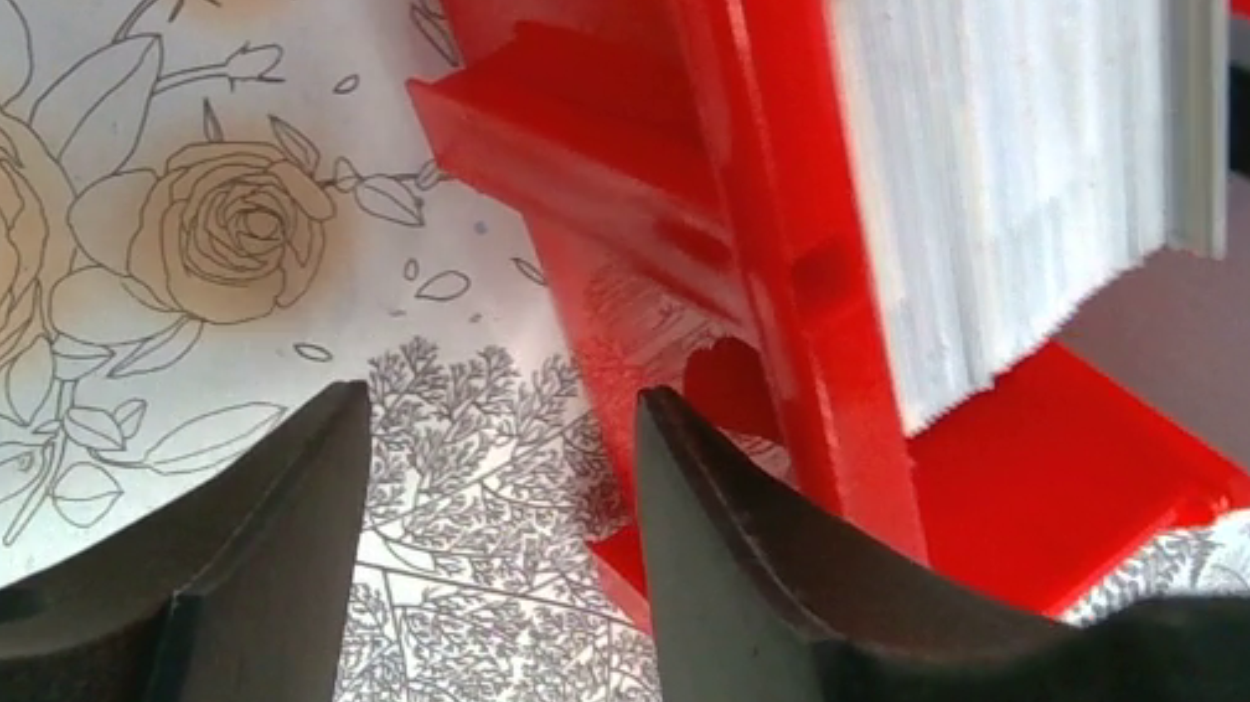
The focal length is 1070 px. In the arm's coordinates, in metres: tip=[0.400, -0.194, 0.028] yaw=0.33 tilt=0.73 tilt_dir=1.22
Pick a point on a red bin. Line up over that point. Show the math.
Red bin: pixel (755, 159)
Spot straight below the gripper: (439, 350)
Error right in the picture ≈ -0.009 m (measured in the arm's xy plane; from this camera angle, the point appears right of the landing spot)
Error up in the picture ≈ 0.048 m
Picture right, in the arm's axes = (cos(yaw), sin(yaw)) = (cos(0.33), sin(0.33)) = (0.946, 0.324)
Picture up, in the arm's axes = (-sin(yaw), cos(yaw)) = (-0.324, 0.946)
Move = error right · picture right + error up · picture up = -0.009 · (0.946, 0.324) + 0.048 · (-0.324, 0.946) = (-0.024, 0.042) m
Target = tip + move = (0.400, -0.194) + (-0.024, 0.042) = (0.376, -0.152) m
Length of the move = √((-0.024)² + 0.042²) = 0.048 m
Already lined up (within 0.02 m)? 0.048 ≥ 0.02, so no
